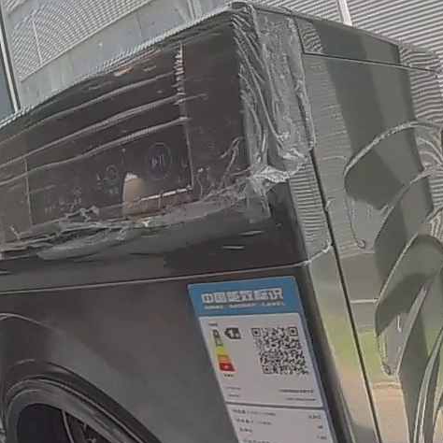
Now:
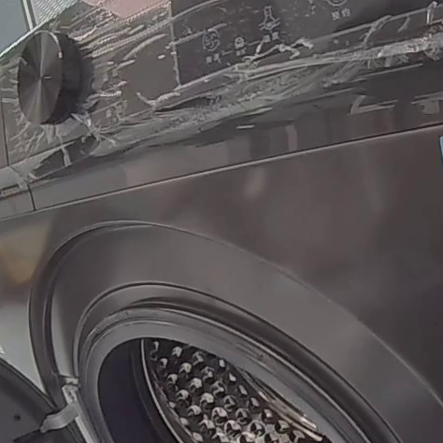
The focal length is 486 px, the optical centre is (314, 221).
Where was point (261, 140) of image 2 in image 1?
[90, 270]
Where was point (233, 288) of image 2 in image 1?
[87, 374]
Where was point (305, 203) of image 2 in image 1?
[116, 320]
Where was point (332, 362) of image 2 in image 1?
[157, 439]
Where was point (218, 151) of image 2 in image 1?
[67, 274]
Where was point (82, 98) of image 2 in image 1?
out of view
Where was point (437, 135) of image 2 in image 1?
[186, 283]
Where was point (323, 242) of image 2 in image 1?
[132, 350]
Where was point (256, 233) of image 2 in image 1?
[92, 337]
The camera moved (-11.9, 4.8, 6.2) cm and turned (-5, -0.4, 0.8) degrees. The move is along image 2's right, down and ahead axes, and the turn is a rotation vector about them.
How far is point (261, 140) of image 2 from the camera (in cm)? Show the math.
Match in image 1: (90, 270)
Lens distortion: too large to triangulate
Depth by eye ≈ 23.4 cm
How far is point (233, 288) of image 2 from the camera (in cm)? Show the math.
Match in image 1: (87, 374)
Lens distortion: too large to triangulate
Depth by eye ≈ 28.7 cm
